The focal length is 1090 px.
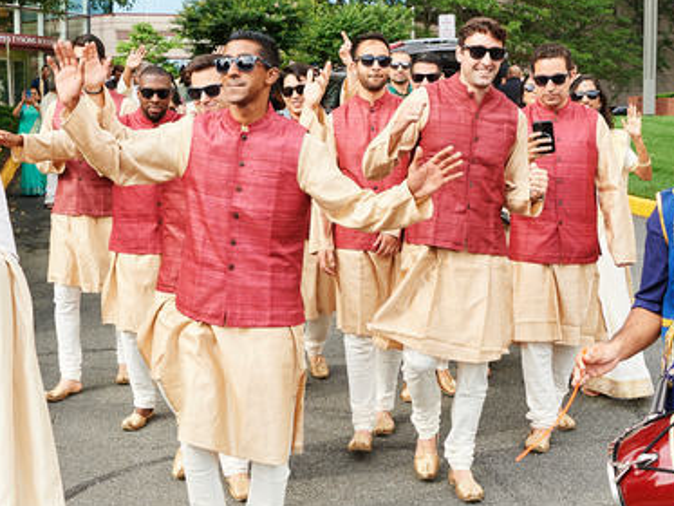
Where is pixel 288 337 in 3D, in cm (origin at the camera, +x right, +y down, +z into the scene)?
(-19, 32, 410)

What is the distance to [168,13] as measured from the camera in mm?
60771

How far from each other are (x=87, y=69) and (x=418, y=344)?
204 cm

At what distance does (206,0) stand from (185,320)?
32047mm

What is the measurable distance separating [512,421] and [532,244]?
108 cm

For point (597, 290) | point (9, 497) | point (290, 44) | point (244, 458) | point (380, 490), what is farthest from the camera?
point (290, 44)

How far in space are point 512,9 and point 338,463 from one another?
41.0m

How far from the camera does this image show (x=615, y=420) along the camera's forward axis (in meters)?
6.23

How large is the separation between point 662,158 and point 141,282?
1554cm

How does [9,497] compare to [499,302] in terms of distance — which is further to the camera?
[499,302]

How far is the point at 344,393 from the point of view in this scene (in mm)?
6852

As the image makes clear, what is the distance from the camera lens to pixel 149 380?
6.11m

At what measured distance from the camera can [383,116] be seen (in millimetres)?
6311

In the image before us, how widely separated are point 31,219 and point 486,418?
948 cm

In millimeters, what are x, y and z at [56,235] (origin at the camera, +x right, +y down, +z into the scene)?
(-1750, -107, 6692)

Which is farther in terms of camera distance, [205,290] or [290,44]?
[290,44]

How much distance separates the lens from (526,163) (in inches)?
206

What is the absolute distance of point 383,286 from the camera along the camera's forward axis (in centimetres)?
626

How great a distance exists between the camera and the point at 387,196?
12.8ft

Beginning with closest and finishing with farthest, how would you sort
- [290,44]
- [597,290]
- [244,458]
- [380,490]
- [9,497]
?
1. [9,497]
2. [244,458]
3. [380,490]
4. [597,290]
5. [290,44]

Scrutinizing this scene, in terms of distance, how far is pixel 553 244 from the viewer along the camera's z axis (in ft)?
19.2

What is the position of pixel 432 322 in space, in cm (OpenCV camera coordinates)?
(45, 33, 521)

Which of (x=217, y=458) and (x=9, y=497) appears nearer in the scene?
(x=9, y=497)
